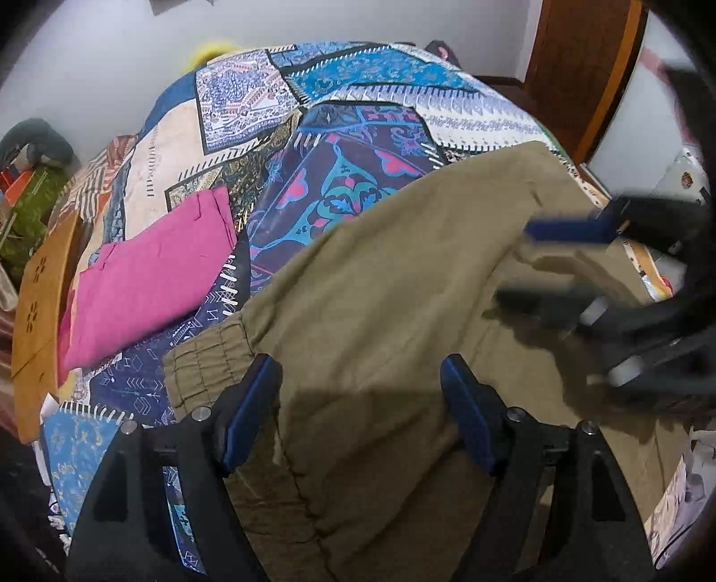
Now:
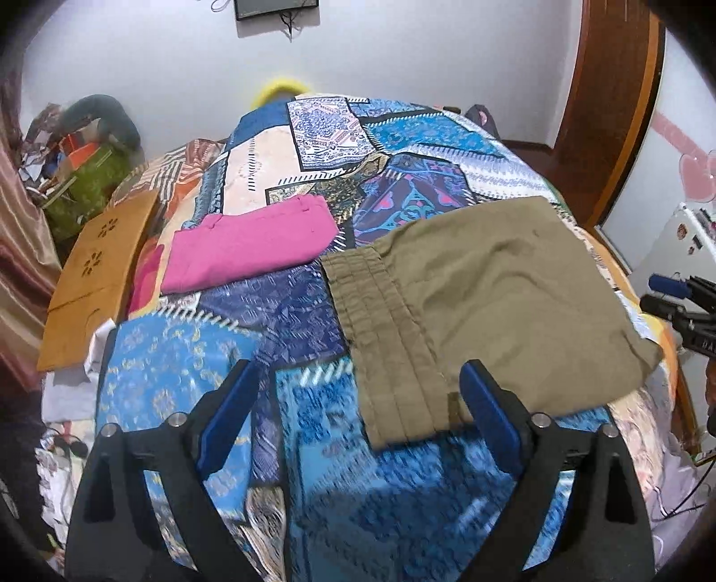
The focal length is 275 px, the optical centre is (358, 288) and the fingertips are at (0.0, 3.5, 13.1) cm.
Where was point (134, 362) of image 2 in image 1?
[65, 466]
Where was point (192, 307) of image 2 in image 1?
[86, 401]
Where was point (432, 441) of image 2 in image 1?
out of view
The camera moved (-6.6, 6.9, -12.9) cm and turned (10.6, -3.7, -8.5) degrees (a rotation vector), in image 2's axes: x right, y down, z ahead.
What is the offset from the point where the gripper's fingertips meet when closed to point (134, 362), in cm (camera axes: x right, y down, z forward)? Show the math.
In image 1: (65, 466)
Lens distortion: too large to triangulate
Depth: about 21.6 cm
Right of the camera: about -24.3 cm
Down from the camera: about 8.0 cm
Offset = (right, down, depth) - fingertips = (-24.3, 8.0, 21.6) - (0.0, 3.5, 13.1) = (-24.3, 4.5, 8.5) cm
Between the fingers? no
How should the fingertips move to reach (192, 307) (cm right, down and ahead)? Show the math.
In image 1: (86, 401)
Lens distortion: too large to triangulate
Depth: about 26.5 cm
Right of the camera: about -18.4 cm
Down from the camera: about 2.0 cm
Offset = (right, down, depth) - fingertips = (-18.4, 2.0, 26.5) - (0.0, 3.5, 13.1) = (-18.4, -1.5, 13.4) cm
Between the fingers? no
